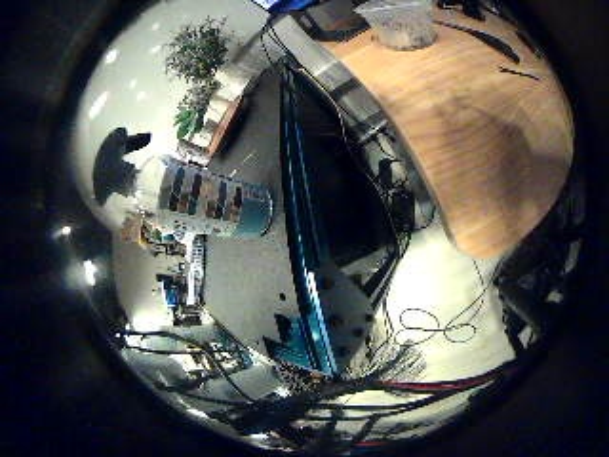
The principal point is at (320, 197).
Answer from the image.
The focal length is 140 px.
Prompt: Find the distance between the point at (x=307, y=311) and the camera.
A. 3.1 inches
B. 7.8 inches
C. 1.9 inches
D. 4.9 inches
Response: D. 4.9 inches

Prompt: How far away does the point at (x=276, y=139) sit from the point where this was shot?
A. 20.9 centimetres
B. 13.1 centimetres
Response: A. 20.9 centimetres

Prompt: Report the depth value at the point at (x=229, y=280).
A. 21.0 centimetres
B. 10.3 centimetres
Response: A. 21.0 centimetres

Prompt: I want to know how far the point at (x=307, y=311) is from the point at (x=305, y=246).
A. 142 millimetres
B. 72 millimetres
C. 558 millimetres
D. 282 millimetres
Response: B. 72 millimetres

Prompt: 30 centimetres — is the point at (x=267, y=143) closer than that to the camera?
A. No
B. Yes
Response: B. Yes

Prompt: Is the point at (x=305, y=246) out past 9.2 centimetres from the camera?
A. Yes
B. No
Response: A. Yes

